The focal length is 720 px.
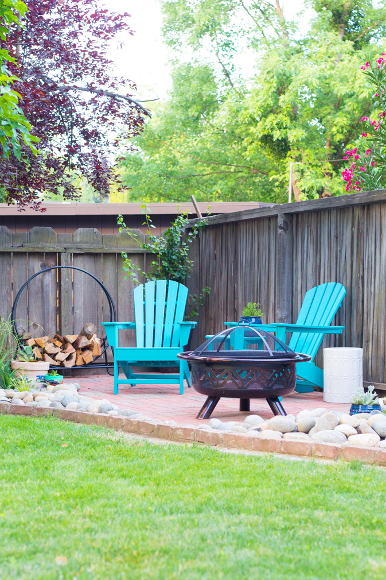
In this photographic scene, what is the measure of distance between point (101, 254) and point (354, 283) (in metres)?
3.10

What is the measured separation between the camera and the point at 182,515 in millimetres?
2421

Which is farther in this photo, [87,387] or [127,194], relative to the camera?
[127,194]

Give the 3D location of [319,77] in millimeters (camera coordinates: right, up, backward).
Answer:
(2535, 4271, -14247)

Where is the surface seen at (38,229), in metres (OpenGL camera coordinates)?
(-1.57, 0.61, -7.36)

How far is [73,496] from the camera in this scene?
2.67 m

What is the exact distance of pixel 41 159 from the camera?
6547mm

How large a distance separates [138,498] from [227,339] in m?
3.58

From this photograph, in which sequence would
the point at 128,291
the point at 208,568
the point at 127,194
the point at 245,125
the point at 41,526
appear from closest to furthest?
the point at 208,568 → the point at 41,526 → the point at 128,291 → the point at 245,125 → the point at 127,194

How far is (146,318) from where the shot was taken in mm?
6416

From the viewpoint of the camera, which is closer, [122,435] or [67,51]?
[122,435]

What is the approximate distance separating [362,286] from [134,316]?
2828 mm

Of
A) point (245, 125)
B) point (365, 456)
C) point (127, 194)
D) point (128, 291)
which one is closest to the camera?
point (365, 456)

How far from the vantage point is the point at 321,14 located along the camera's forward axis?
52.6ft

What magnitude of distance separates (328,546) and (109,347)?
18.5 ft

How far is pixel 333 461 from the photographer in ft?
10.7

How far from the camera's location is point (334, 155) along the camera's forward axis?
16.3 meters

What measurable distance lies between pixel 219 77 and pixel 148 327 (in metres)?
12.4

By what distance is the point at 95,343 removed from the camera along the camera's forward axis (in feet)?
23.9

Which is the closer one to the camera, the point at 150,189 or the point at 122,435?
the point at 122,435

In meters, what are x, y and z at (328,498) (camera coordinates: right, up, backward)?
(0.49, -0.75, -2.60)

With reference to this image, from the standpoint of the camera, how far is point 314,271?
601cm

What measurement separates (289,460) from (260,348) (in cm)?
272
